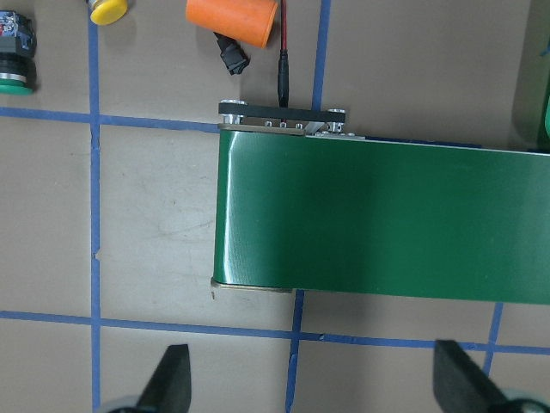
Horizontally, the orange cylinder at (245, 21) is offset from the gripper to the left.
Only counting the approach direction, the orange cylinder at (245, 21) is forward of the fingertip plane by 0.239 m.
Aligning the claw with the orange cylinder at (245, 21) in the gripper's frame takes 0.044 m left and 0.207 m up.
